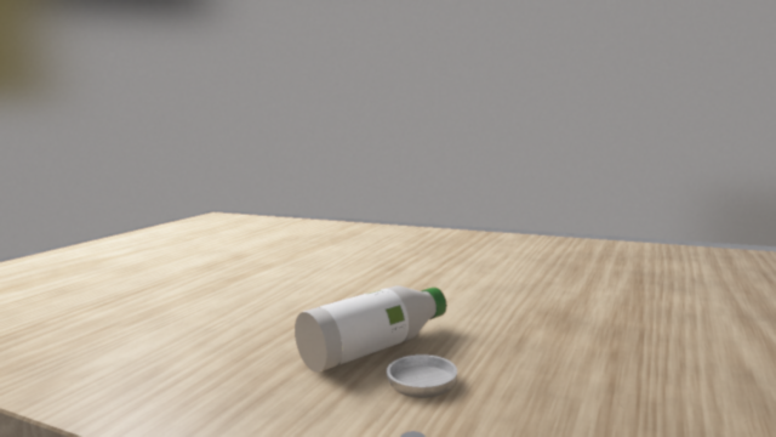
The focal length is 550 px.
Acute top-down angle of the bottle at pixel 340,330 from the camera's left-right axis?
39°
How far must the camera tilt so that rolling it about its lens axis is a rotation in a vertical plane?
11°
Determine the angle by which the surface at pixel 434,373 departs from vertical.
88°
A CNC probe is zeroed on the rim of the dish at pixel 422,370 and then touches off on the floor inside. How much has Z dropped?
0.008m
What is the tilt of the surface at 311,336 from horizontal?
90°
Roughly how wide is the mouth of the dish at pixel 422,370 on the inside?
0.051m
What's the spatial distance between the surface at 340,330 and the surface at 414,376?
0.070m
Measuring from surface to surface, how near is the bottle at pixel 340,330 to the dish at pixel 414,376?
0.026m
